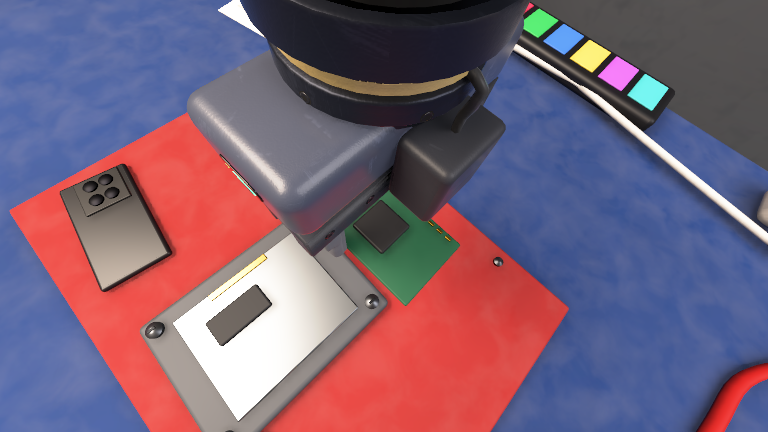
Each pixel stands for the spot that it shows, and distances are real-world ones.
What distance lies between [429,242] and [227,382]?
0.244 metres

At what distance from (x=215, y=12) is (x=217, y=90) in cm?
61.5

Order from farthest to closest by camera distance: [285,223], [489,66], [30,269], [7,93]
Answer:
[7,93] → [30,269] → [489,66] → [285,223]

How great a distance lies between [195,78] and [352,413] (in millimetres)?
526

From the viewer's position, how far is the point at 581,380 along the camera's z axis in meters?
0.329

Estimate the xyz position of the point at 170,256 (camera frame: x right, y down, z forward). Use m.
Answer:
(-0.249, 0.047, 0.331)

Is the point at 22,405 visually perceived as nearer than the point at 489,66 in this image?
No

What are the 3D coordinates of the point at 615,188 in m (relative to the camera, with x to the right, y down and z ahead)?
(0.361, -0.043, 0.441)

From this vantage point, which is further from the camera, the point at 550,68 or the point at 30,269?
the point at 550,68

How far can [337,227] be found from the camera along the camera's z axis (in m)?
0.104

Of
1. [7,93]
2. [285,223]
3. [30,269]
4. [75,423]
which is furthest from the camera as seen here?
[7,93]

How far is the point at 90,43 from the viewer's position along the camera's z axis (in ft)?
1.518

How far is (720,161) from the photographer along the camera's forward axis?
483 millimetres

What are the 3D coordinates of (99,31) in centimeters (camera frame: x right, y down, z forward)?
(-47.7, -30.9, 47.5)

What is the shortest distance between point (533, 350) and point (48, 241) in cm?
57.1

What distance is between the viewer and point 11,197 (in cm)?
35.4

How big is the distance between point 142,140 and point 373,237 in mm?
393

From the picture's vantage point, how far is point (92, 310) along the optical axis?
0.991 ft

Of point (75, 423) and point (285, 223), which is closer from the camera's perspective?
point (285, 223)

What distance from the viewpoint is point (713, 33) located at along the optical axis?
692mm

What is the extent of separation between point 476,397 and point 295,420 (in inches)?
7.38

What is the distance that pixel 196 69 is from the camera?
461mm

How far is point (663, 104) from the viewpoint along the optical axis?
1.553 feet
